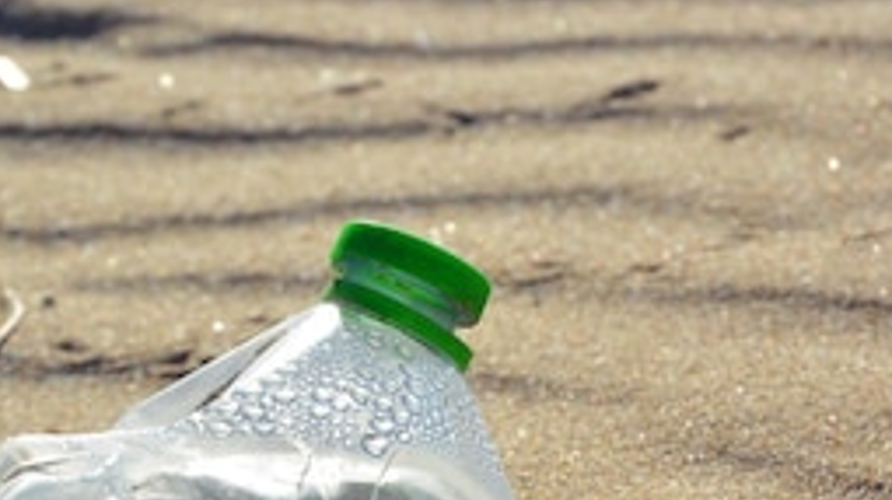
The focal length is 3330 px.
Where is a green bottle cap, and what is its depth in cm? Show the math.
Pixel: (411, 284)
Opposite edges: (334, 243), (473, 323)
Size in pixels = sqrt((473 - 334)^2 + (323 - 243)^2) = 160 px
Actual size ≈ 3.0 cm
Depth = focal length * actual size / size in pixels = 3330 * 3.0 / 160 = 62.4 cm
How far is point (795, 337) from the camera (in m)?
0.753
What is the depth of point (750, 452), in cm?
70.7
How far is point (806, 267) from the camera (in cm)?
78.2
